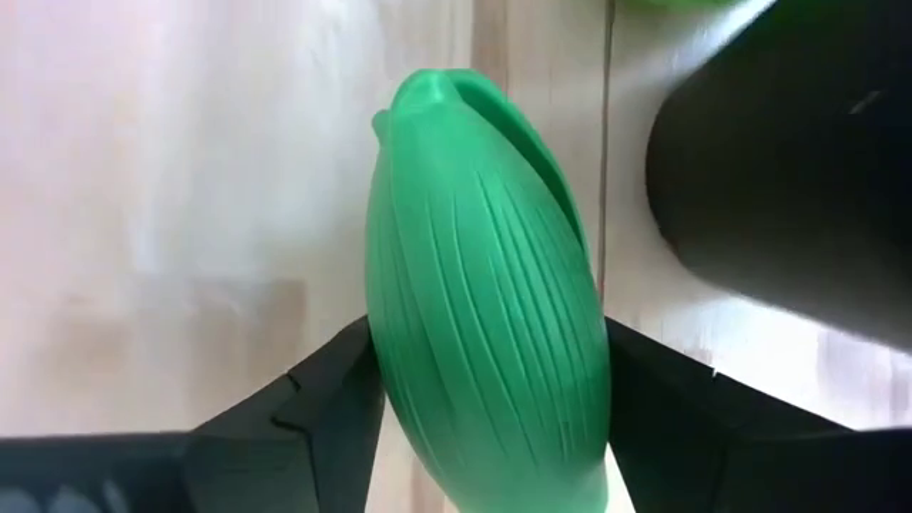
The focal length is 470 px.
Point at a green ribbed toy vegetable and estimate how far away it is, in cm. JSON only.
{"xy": [482, 328], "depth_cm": 7.2}
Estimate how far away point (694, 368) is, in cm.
8.0
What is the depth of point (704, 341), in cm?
15.8
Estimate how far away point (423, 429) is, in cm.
8.0
